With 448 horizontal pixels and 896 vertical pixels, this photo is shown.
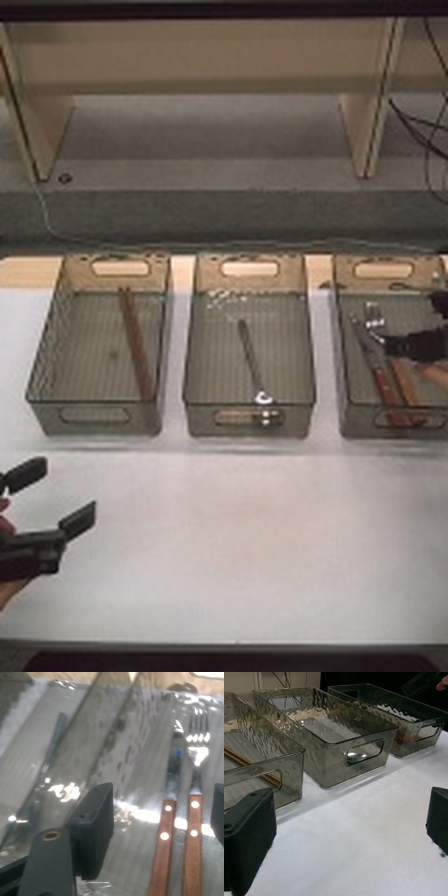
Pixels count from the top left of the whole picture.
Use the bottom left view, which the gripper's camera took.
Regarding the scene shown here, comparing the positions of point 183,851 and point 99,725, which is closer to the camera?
point 183,851

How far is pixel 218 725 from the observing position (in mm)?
226

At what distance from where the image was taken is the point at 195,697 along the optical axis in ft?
0.822

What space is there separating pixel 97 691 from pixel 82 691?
0.121 meters

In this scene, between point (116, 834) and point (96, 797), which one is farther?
point (116, 834)

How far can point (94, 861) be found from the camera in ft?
0.242

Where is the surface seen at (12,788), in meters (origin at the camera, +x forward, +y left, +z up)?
(0.280, 0.124, -0.005)

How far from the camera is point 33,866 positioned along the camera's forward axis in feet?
0.188

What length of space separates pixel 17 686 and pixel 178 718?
255 millimetres

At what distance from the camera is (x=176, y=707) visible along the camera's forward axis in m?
0.254

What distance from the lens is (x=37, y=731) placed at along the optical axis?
1.015 feet

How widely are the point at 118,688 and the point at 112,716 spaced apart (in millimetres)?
33

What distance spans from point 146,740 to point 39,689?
202 millimetres

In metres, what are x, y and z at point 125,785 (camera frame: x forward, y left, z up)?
(0.225, -0.016, -0.002)

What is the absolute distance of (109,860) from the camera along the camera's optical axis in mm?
202

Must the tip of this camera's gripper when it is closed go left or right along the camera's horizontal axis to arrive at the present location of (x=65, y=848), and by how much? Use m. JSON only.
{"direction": "left", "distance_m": 0.040}

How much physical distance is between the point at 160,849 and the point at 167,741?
12.8 centimetres

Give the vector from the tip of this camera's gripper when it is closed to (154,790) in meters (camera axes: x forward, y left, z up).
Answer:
(0.108, -0.020, 0.000)

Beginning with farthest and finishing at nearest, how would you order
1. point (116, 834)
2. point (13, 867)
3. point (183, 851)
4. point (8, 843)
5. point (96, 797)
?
point (116, 834) > point (183, 851) > point (8, 843) > point (96, 797) > point (13, 867)

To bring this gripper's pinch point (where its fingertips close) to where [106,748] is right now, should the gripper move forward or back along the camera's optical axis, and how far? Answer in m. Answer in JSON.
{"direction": "forward", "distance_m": 0.062}

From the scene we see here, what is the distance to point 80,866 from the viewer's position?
0.244ft

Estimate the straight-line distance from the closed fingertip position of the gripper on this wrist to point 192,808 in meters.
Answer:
0.102

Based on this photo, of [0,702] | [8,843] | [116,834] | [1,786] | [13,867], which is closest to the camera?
[13,867]

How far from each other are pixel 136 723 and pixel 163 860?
13.7 cm

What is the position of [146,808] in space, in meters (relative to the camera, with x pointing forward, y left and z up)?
(0.211, -0.037, -0.026)

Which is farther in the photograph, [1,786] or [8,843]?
[1,786]

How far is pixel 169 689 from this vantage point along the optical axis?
0.860 feet
